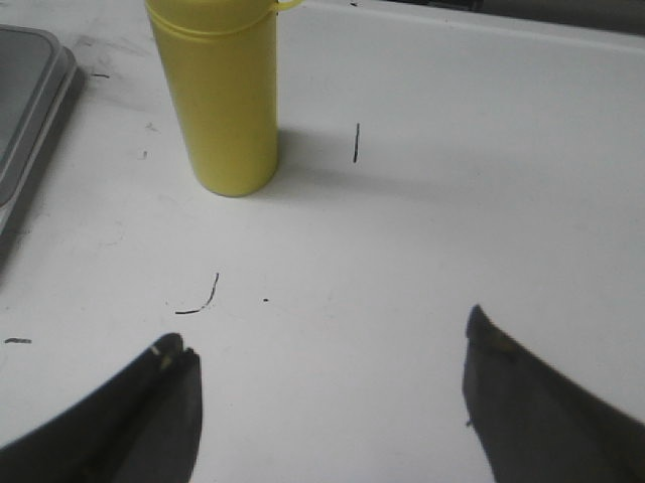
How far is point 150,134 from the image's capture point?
375mm

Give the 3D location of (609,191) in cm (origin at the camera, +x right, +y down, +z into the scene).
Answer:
(22.2, -2.9, 38.4)

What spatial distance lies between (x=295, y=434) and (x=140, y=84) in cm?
28.7

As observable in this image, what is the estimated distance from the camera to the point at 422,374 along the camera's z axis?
1.009 ft

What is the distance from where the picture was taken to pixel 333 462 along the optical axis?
0.281m

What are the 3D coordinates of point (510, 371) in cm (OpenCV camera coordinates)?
(3.4, 2.6, 9.0)

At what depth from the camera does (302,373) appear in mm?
303

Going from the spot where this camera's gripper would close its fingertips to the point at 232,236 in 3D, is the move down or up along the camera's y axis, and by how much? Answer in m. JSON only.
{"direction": "up", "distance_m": 0.027}

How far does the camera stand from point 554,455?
7.5cm

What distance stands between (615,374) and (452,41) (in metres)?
0.299

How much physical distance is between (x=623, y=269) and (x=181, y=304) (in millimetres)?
304

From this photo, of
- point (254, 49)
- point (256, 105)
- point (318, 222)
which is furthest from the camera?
point (318, 222)

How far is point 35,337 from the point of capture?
0.300 meters

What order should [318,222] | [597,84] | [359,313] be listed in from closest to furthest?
1. [359,313]
2. [318,222]
3. [597,84]

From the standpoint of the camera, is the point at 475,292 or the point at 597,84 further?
the point at 597,84

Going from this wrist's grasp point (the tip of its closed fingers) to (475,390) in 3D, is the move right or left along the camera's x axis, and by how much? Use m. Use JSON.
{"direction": "right", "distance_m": 0.031}

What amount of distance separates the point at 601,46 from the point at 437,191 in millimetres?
235

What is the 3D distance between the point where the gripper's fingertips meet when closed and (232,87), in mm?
185

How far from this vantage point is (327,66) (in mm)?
422

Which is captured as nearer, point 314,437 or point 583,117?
point 314,437

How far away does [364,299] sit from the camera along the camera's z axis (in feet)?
1.077

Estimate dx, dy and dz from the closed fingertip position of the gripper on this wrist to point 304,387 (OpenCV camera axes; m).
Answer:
(-0.012, 0.063, 0.182)

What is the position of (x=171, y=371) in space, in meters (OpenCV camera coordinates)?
(-0.029, 0.028, 0.097)

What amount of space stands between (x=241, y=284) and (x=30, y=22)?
0.295 meters

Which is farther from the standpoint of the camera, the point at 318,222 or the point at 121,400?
the point at 318,222

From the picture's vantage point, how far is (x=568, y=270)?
1.145 ft

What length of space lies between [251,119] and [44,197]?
0.534 ft
